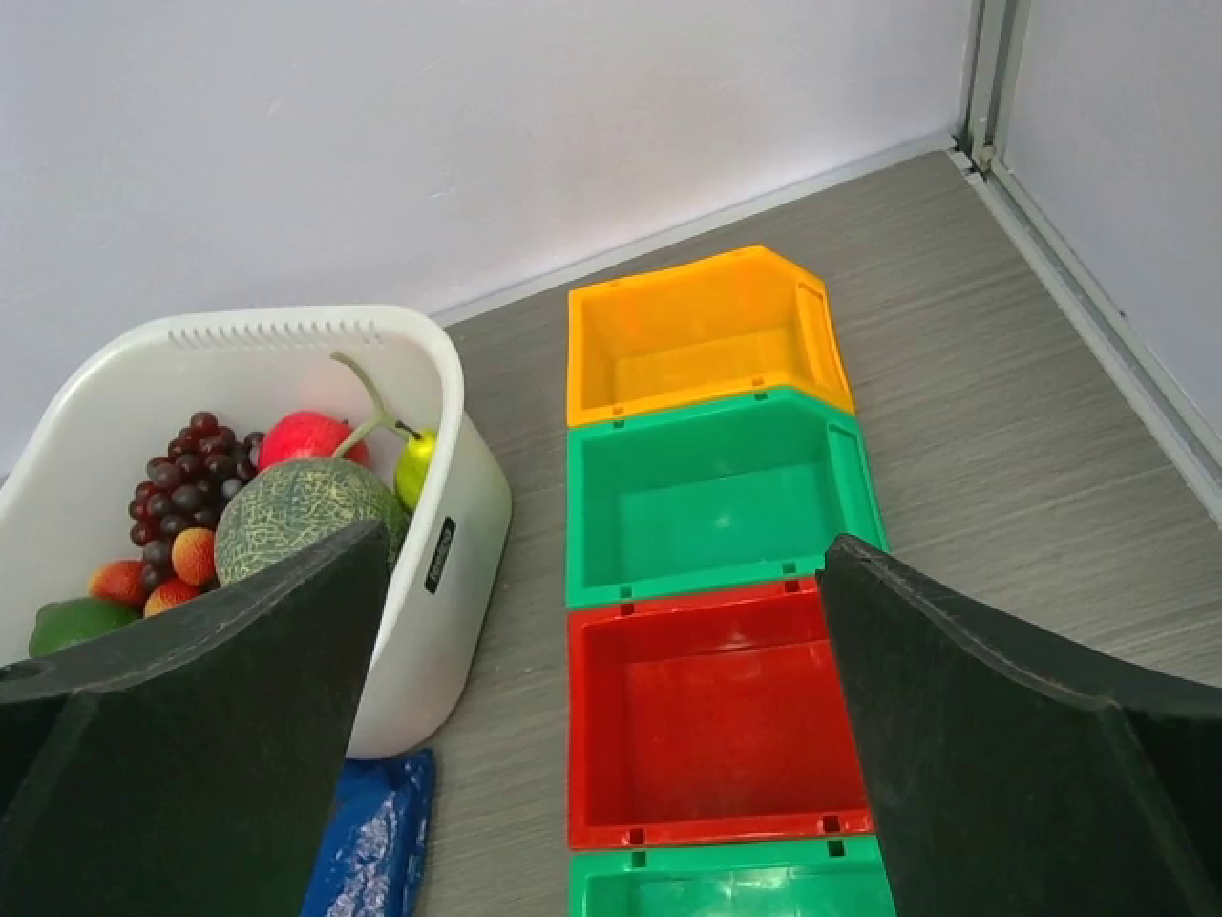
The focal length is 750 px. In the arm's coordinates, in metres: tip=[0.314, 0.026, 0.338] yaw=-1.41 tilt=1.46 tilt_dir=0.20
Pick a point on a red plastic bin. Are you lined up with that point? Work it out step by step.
Red plastic bin: at (711, 736)
Spot straight below the gripper: (787, 797)
Offset right in the picture ≈ -0.039 m
Offset up in the picture ≈ 0.034 m
Picture right, in the arm's axes = (cos(yaw), sin(yaw)) = (cos(-1.41), sin(-1.41)) = (0.160, -0.987)
Picture up, in the arm's axes = (-sin(yaw), cos(yaw)) = (0.987, 0.160)
Move = offset right * picture right + offset up * picture up = -0.039 * (0.160, -0.987) + 0.034 * (0.987, 0.160) = (0.027, 0.044) m
Target = tip + move = (0.314, 0.026) + (0.027, 0.044) = (0.341, 0.070) m
Distance to move = sqrt(0.027^2 + 0.044^2) = 0.052 m
Lined up (within 0.02 m)? 0.052 >= 0.02, so no
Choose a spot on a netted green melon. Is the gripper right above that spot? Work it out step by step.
Netted green melon: at (308, 497)
Spot straight below the gripper: (787, 797)
Offset right in the picture ≈ -0.254 m
Offset up in the picture ≈ 0.160 m
Picture right, in the arm's axes = (cos(yaw), sin(yaw)) = (cos(-1.41), sin(-1.41)) = (0.160, -0.987)
Picture up, in the arm's axes = (-sin(yaw), cos(yaw)) = (0.987, 0.160)
Move = offset right * picture right + offset up * picture up = -0.254 * (0.160, -0.987) + 0.160 * (0.987, 0.160) = (0.117, 0.276) m
Target = tip + move = (0.314, 0.026) + (0.117, 0.276) = (0.431, 0.302) m
Distance to move = sqrt(0.117^2 + 0.276^2) = 0.300 m
Lined up (within 0.02 m)? 0.300 >= 0.02, so no
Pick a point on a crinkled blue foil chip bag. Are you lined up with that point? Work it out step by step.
Crinkled blue foil chip bag: at (371, 858)
Spot straight below the gripper: (787, 797)
Offset right in the picture ≈ -0.231 m
Offset up in the picture ≈ -0.028 m
Picture right, in the arm's axes = (cos(yaw), sin(yaw)) = (cos(-1.41), sin(-1.41)) = (0.160, -0.987)
Picture up, in the arm's axes = (-sin(yaw), cos(yaw)) = (0.987, 0.160)
Move = offset right * picture right + offset up * picture up = -0.231 * (0.160, -0.987) + (-0.028) * (0.987, 0.160) = (-0.065, 0.224) m
Target = tip + move = (0.314, 0.026) + (-0.065, 0.224) = (0.249, 0.250) m
Distance to move = sqrt((-0.065)^2 + 0.224^2) = 0.233 m
Lined up (within 0.02 m)? 0.233 >= 0.02, so no
